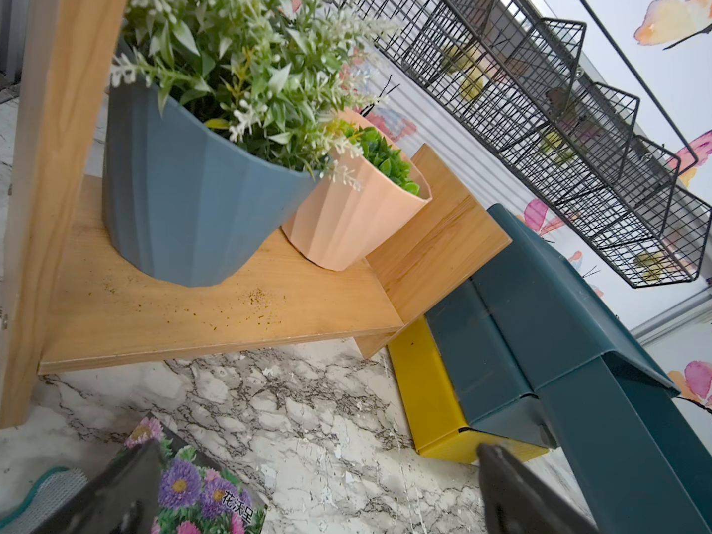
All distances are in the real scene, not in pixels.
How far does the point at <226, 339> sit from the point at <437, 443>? 27.0 cm
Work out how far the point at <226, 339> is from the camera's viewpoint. 23.1 cm
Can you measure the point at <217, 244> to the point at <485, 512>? 17.7 cm
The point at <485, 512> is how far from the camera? 9.2 cm
